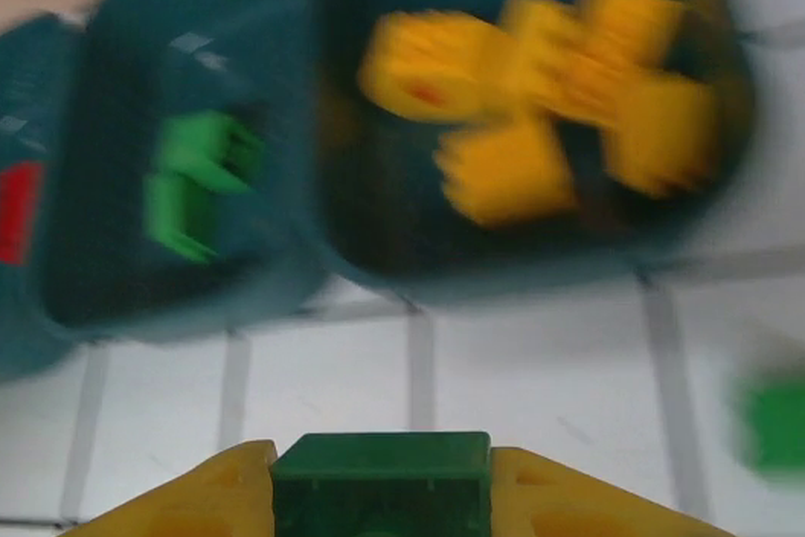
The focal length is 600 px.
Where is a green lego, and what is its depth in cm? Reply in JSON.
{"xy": [380, 476], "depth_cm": 6.5}
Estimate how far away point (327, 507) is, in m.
0.070
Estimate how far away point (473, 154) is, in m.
0.252
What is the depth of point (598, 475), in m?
0.223
